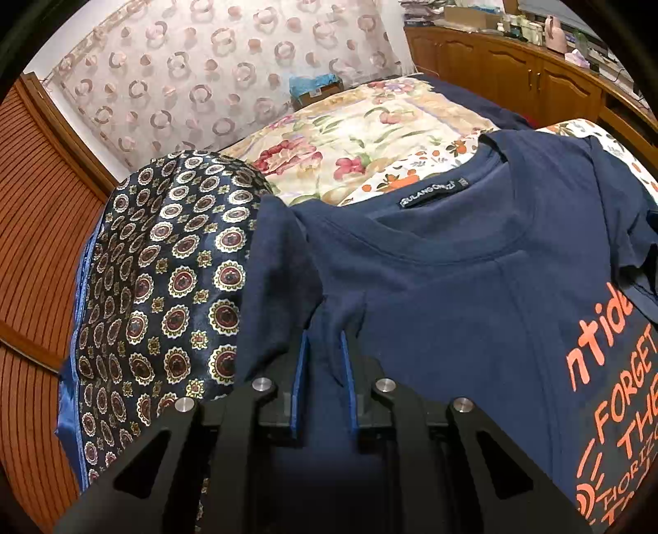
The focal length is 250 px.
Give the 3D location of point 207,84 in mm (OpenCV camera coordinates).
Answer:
(-721, -1215, 1129)

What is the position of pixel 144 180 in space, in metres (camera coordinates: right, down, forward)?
(-0.140, -0.076, 0.154)

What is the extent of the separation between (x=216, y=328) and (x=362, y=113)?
0.948m

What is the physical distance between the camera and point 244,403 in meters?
0.064

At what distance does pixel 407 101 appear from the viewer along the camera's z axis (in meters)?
0.762

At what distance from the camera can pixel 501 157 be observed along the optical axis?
15.1 cm

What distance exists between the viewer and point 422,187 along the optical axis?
0.534 ft

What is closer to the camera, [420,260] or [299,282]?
[299,282]

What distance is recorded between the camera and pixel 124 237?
12.8cm

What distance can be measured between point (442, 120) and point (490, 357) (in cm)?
82.8

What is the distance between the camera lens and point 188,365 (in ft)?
0.268

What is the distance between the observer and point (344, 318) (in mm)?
106

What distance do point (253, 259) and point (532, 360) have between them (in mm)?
137

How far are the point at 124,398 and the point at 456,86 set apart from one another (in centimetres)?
132.7

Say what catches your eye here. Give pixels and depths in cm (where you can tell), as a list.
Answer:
- dark medallion-patterned cloth (165, 267): 10.0 cm
- navy T-shirt (473, 308): 11.1 cm
- floral quilt (362, 136): 69.4 cm
- slatted wooden door (33, 247)

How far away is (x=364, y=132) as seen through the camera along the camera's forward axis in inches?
27.71

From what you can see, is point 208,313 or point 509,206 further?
point 509,206

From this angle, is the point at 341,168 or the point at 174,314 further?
the point at 341,168
